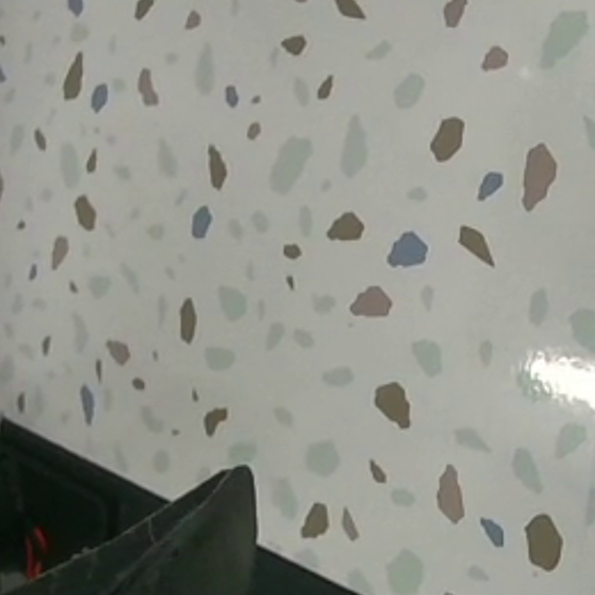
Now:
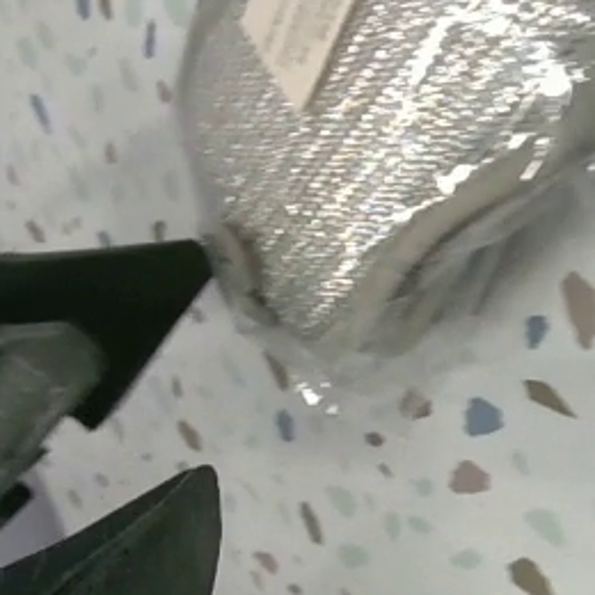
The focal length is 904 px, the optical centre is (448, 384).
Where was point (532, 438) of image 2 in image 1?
[447, 276]
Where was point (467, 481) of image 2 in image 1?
[370, 303]
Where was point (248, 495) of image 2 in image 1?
[127, 282]
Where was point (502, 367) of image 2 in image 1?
[445, 210]
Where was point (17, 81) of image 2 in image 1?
out of view
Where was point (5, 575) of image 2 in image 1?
on the gripper
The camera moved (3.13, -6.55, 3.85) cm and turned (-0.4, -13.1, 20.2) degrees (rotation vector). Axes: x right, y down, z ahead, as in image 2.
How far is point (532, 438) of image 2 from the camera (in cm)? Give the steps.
In image 1: (447, 276)
Lens distortion: small
Without the rotation = (447, 276) rotated by (0.4, 13.1, -20.2) degrees = (613, 238)
Parallax in y = 238 - 438 = -200 px
Pixels from centre = 238 - 384 = -146 px
Depth = (focal length * move down - pixels from centre * move ahead) / parallax = (904 * (-6.55) - (-146) * 3.85) / (-200) = (-5921.2 - (-562.1)) / (-200) = -5359.1 / (-200) = 26.8 cm
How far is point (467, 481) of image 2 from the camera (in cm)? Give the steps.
In image 1: (370, 303)
Lens distortion: small
Without the rotation = (370, 303) rotated by (0.4, 13.1, -20.2) degrees = (549, 292)
Parallax in y = 292 - 481 = -189 px
Pixels from centre = 292 - 384 = -92 px
Depth = (focal length * move down - pixels from centre * move ahead) / parallax = (904 * (-6.55) - (-92) * 3.85) / (-189) = (-5921.2 - (-354.2)) / (-189) = -5567 / (-189) = 29.5 cm
